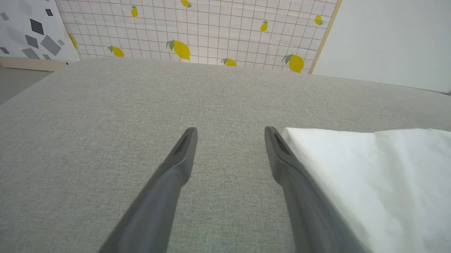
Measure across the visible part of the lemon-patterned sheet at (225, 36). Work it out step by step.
True size ≈ 126.8 cm
Opposite edges: (69, 36), (323, 36)
Size in the image = 323 - 69 = 254 px
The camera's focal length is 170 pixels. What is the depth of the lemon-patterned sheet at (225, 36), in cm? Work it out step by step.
Distance = focal length * true size / size in the image = 170 * 126.8 / 254 = 84.9 cm
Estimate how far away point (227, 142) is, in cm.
21.3
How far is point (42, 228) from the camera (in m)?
0.134
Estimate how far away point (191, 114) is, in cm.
24.8
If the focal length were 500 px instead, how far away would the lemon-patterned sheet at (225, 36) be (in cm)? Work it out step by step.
Distance = focal length * true size / size in the image = 500 * 126.8 / 254 = 249.6 cm
